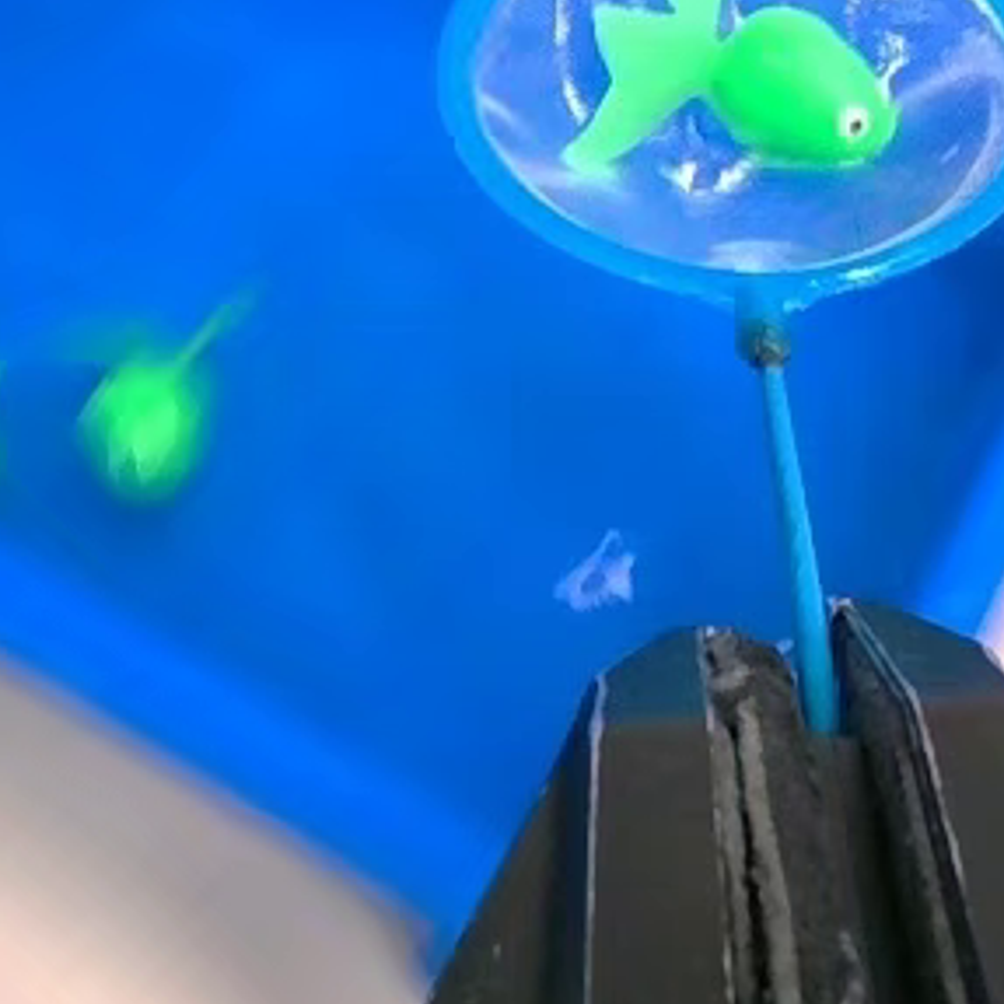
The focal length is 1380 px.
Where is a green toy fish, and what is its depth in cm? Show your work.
Location: (145, 414)
Endpoints: (109, 374), (209, 405)
Span in pixels = √((209 − 109)² + (405 − 374)²) = 105 px
Physical span ≈ 1.7 cm
Distance from the camera = focal length × physical span / span in pixels = 1380 × 1.7 / 105 = 22.3 cm
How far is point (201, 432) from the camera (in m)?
0.232
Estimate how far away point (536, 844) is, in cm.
6.7
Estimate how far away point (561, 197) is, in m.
0.173
